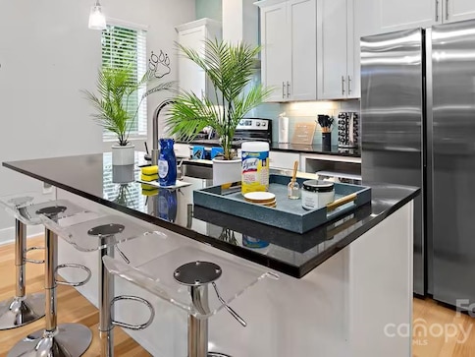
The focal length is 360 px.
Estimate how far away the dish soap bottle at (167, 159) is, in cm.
162.8
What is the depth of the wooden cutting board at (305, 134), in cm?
386.5
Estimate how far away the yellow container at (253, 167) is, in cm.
124.2
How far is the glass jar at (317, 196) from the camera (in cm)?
103.4
